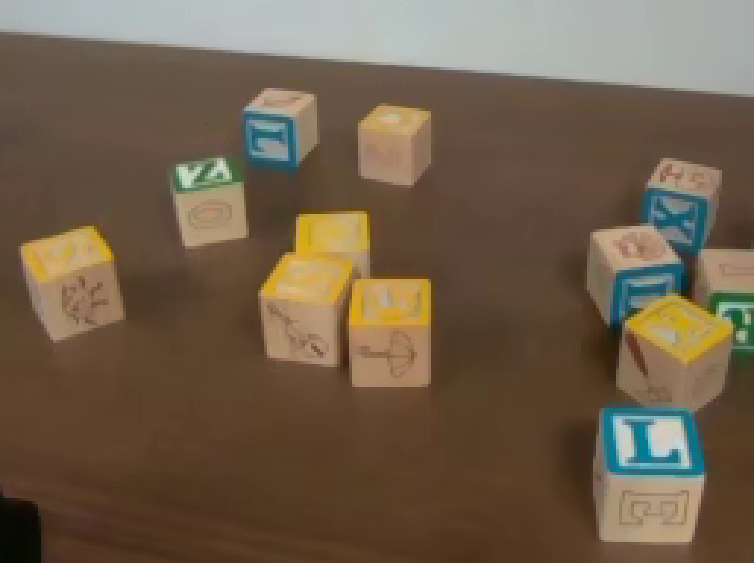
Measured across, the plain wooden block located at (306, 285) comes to 3.4 centimeters.
